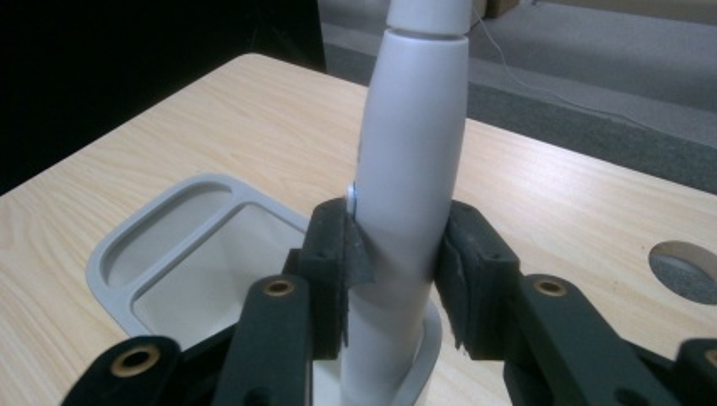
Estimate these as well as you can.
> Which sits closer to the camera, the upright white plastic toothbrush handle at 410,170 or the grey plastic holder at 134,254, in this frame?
upright white plastic toothbrush handle
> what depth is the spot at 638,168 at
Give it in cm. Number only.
123.1
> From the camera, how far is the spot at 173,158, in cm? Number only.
38.0
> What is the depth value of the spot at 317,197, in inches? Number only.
12.9
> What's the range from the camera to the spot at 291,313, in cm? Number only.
6.2
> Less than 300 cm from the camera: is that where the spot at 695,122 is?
Yes.
